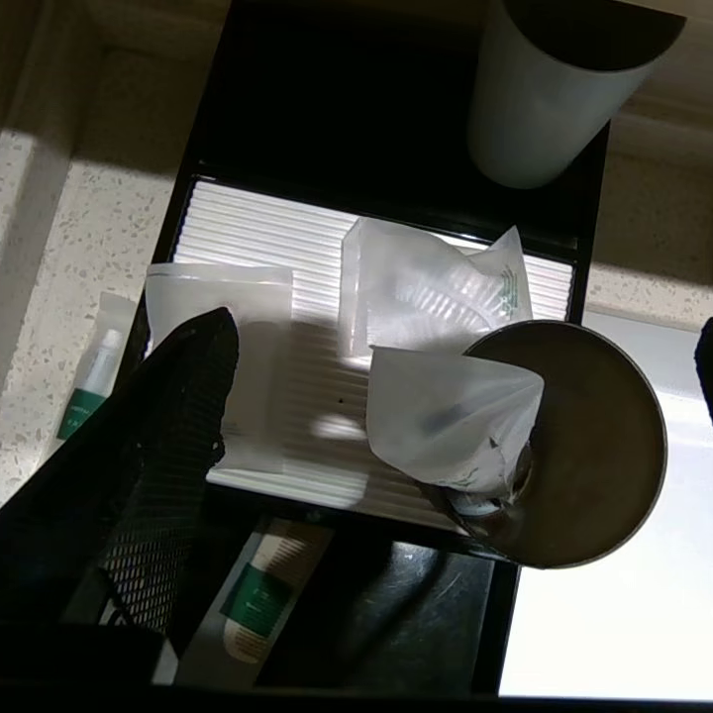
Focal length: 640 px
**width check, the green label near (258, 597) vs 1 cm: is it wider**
Yes.

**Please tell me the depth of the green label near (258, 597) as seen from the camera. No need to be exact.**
~33 cm.

